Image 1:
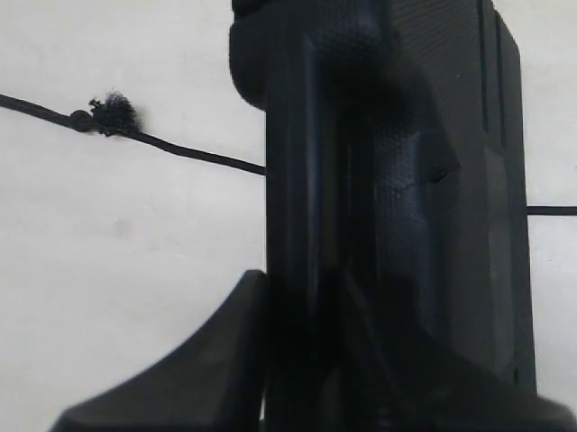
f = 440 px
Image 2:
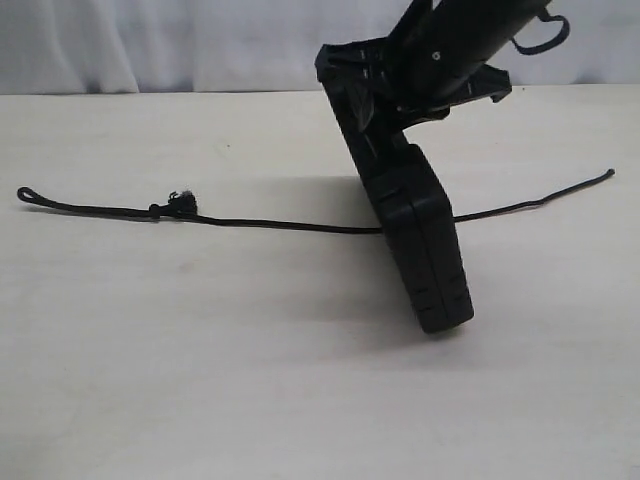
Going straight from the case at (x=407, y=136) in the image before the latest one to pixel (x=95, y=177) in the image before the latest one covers 32.4 centimeters.
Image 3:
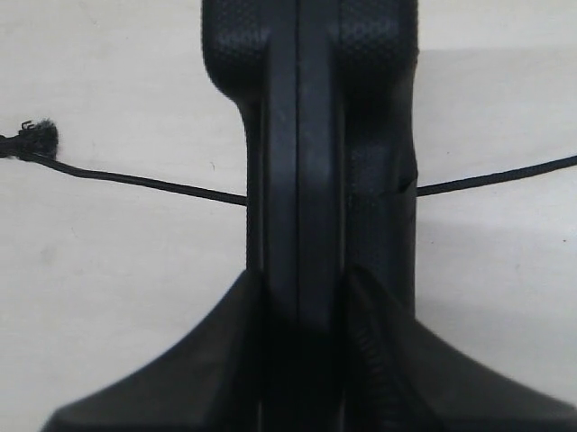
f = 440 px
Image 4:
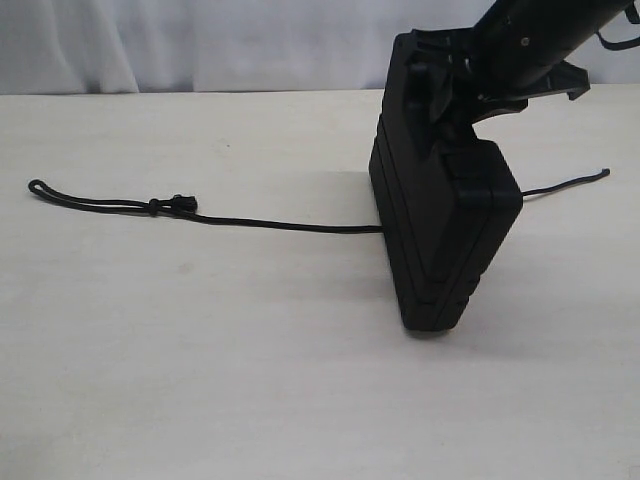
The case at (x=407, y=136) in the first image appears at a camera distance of 13.4 centimeters.
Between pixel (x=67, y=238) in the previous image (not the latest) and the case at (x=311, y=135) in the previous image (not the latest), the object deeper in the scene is pixel (x=67, y=238) in the previous image (not the latest).
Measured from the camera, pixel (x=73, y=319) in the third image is 38.0 centimeters away.
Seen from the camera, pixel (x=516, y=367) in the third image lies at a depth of 28.7 centimeters.
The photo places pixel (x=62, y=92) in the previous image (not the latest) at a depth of 39.7 centimeters.
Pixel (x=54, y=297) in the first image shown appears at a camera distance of 38.6 centimeters.
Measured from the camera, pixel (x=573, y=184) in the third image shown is 28.4 centimeters away.
